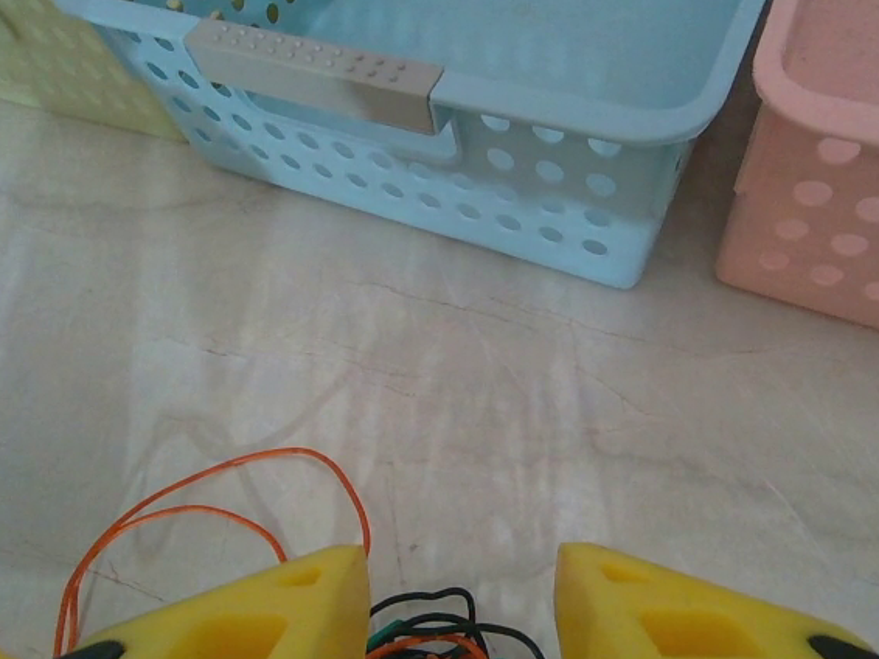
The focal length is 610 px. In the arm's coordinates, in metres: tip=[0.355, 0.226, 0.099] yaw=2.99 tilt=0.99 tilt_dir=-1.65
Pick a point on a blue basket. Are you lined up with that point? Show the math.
Blue basket: pixel (583, 204)
Spot straight below the gripper: (496, 630)
Error right in the image ≈ 0.032 m
Error up in the image ≈ 0.106 m
Image right, in the arm's axes = (cos(yaw), sin(yaw)) = (cos(2.99), sin(2.99)) = (-0.989, 0.151)
Image up, in the arm's axes = (-sin(yaw), cos(yaw)) = (-0.151, -0.989)
Move = error right × image right + error up × image up = 0.032 × (-0.989, 0.151) + 0.106 × (-0.151, -0.989) = (-0.048, -0.100) m
Goal = tip + move = (0.355, 0.226) + (-0.048, -0.100) = (0.307, 0.126) m
Distance to move = √((-0.048)² + (-0.100)²) = 0.111 m
Lined up (within 0.02 m)? 0.111 ≥ 0.02, so no
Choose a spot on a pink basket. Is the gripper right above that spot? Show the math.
Pink basket: pixel (862, 235)
Spot straight below the gripper: (496, 630)
Error right in the image ≈ 0.101 m
Error up in the image ≈ 0.085 m
Image right, in the arm's axes = (cos(yaw), sin(yaw)) = (cos(2.99), sin(2.99)) = (-0.989, 0.151)
Image up, in the arm's axes = (-sin(yaw), cos(yaw)) = (-0.151, -0.989)
Move = error right × image right + error up × image up = 0.101 × (-0.989, 0.151) + 0.085 × (-0.151, -0.989) = (-0.113, -0.069) m
Goal = tip + move = (0.355, 0.226) + (-0.113, -0.069) = (0.242, 0.157) m
Distance to move = √((-0.113)² + (-0.069)²) = 0.132 m
Lined up (within 0.02 m)? 0.132 ≥ 0.02, so no
